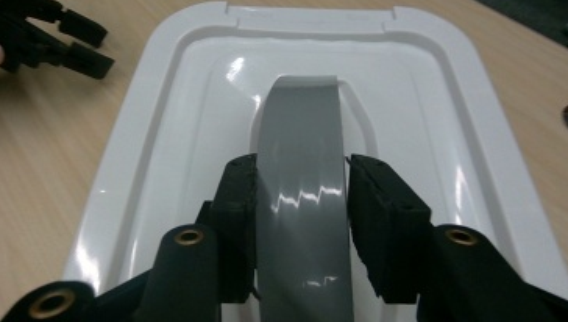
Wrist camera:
Depth reading at pixel 306,277?
=> Pixel 306,277 sits about 3.5 inches away.
From the camera's point of view, is pixel 553,196 or pixel 342,311 farther away?
=> Looks like pixel 553,196.
What's the depth to pixel 80,164?
=> That's 11.2 inches.
